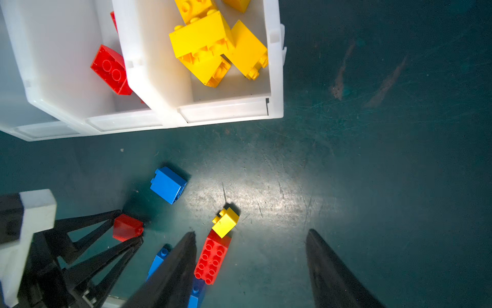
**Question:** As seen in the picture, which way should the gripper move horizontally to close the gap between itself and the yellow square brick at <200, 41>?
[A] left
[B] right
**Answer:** [A]

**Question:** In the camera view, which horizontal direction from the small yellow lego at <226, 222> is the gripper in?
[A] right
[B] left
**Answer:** [A]

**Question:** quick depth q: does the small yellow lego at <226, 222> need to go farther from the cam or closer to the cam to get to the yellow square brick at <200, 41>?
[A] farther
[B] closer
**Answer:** [B]

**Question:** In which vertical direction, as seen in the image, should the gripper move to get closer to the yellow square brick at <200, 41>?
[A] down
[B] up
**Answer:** [B]

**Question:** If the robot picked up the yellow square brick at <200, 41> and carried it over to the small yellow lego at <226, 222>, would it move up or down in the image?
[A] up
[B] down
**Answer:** [B]

